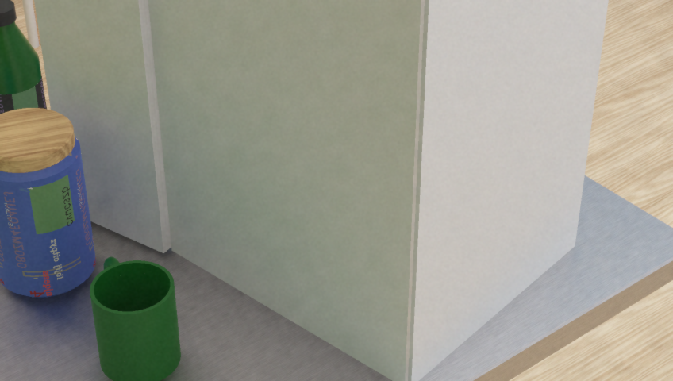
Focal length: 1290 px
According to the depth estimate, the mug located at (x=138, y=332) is 99.1 centimeters from the camera.
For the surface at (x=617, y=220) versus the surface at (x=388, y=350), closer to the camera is the surface at (x=388, y=350).
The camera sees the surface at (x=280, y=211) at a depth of 102.6 centimeters.
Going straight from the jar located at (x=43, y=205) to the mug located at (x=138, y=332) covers 14.3 centimeters.
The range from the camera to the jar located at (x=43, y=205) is 105.0 centimeters.
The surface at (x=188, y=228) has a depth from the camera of 112.9 centimeters.
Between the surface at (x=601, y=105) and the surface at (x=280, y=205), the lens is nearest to the surface at (x=280, y=205).
